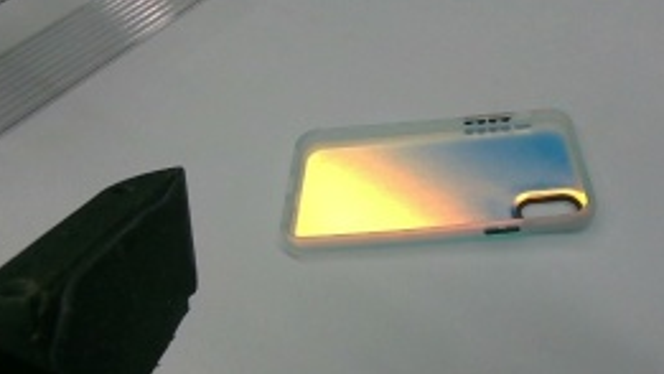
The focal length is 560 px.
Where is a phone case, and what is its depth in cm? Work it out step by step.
Position in the image: (464, 176)
Edges: (288, 193), (582, 167)
Size in pixels = √((582 - 288)² + (193 - 167)²) = 295 px
Actual size ≈ 14.9 cm
Distance from the camera = focal length × actual size / size in pixels = 560 × 14.9 / 295 = 28.3 cm
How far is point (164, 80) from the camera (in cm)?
37.0
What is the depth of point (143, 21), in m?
0.423
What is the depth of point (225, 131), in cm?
32.7
